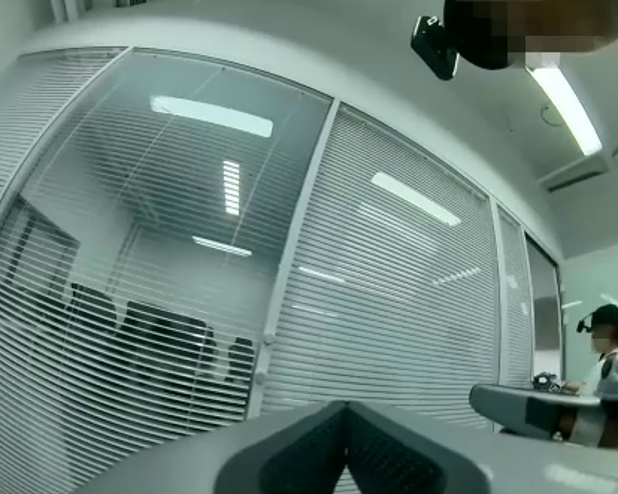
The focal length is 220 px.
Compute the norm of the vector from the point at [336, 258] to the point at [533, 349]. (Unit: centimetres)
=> 128.4 cm
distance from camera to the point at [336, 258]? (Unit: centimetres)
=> 70.6 cm
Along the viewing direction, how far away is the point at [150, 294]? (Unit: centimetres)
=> 53.0 cm
